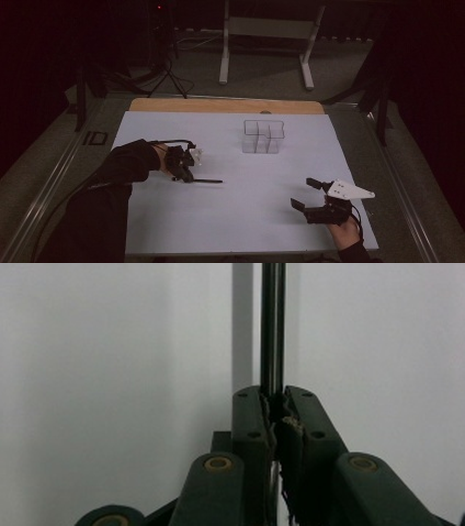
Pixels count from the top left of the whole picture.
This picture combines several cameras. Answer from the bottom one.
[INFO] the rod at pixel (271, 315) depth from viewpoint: 8.9 cm.
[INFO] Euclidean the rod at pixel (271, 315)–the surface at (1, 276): 10.4 cm.
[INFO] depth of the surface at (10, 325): 12.2 cm.
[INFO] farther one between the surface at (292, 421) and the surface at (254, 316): The surface at (254, 316).
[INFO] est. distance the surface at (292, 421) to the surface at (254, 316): 5.7 cm.
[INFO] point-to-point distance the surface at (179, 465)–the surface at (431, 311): 11.9 cm.
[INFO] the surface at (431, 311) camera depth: 12.8 cm.
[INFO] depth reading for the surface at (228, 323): 12.5 cm.
